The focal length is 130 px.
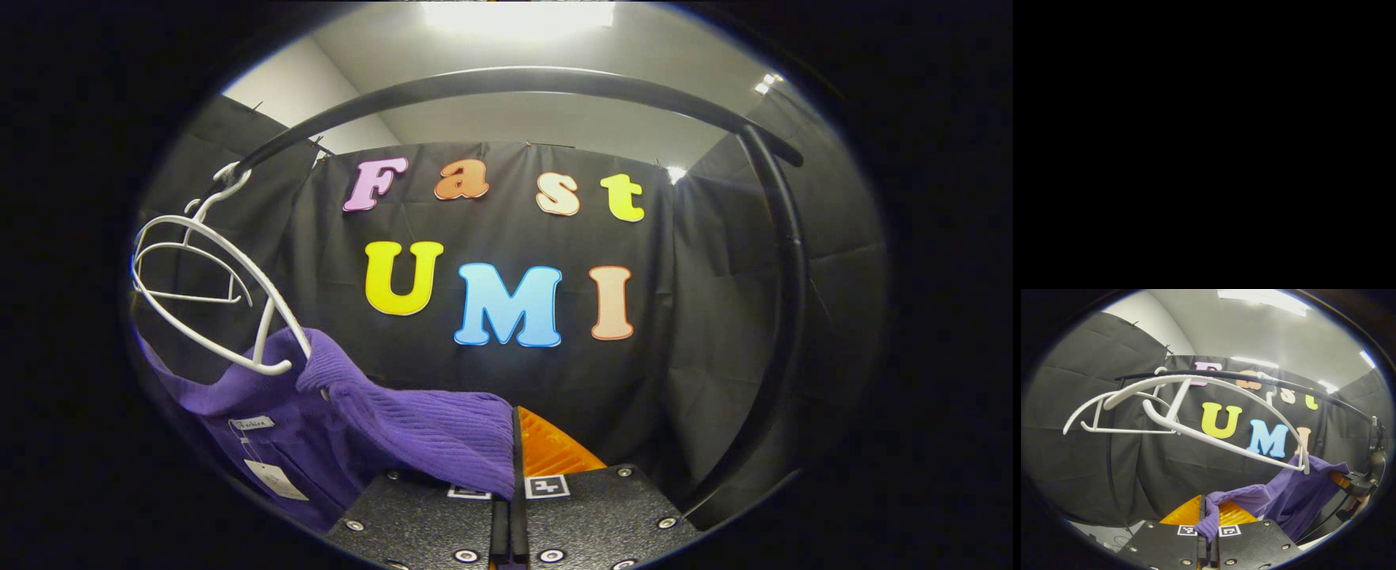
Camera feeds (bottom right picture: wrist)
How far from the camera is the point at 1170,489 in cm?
86.5

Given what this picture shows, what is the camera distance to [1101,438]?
0.634 meters

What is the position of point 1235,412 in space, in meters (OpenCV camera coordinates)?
(0.232, -0.166, 1.024)

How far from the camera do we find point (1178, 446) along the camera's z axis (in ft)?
3.081

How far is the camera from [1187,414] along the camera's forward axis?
104.2cm

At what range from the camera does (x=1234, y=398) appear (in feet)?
3.450

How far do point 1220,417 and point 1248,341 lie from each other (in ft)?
7.863

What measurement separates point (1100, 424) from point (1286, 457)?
140.8 centimetres

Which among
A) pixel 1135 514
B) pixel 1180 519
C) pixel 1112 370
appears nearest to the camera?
pixel 1180 519

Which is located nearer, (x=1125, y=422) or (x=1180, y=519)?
(x=1180, y=519)

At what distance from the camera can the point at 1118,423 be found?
2.495 feet

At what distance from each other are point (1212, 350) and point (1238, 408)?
2618 millimetres

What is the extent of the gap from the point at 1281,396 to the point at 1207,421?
0.716 metres

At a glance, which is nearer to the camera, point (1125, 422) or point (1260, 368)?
point (1125, 422)

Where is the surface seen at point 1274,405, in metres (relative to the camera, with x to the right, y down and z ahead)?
(0.561, -0.234, 0.942)

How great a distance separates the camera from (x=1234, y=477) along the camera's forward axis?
851 mm

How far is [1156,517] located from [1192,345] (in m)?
3.756

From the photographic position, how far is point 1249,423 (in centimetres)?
99.5

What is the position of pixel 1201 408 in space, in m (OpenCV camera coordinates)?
(-0.061, -0.207, 1.053)

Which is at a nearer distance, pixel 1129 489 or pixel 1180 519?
pixel 1180 519

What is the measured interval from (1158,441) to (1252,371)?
116.5 cm

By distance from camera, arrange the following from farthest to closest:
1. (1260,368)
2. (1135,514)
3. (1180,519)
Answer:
1. (1260,368)
2. (1135,514)
3. (1180,519)

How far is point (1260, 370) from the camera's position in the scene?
109.2 cm
